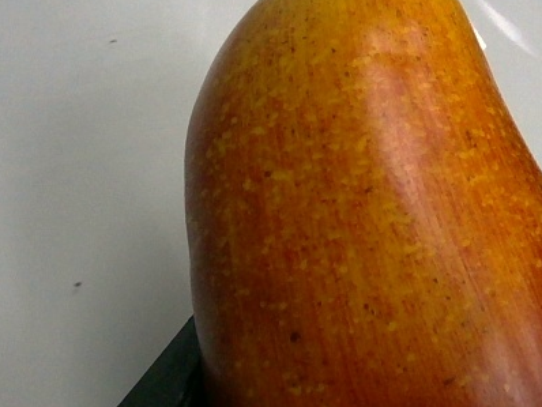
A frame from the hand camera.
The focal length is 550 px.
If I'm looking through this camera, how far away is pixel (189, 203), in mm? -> About 75 millimetres.
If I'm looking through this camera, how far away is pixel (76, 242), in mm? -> About 141 millimetres.
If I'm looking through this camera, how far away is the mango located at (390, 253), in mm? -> About 59 millimetres.
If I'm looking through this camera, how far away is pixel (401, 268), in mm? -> About 59 millimetres.
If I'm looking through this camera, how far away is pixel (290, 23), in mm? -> About 73 millimetres.
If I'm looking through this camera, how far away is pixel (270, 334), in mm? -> About 64 millimetres.
